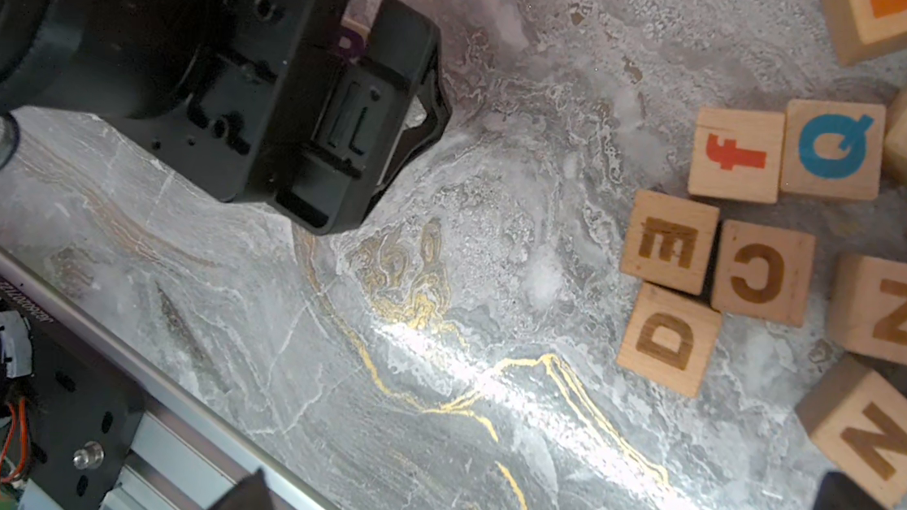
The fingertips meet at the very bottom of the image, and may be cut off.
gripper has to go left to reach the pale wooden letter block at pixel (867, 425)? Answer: no
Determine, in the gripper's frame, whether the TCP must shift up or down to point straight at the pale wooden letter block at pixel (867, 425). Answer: down
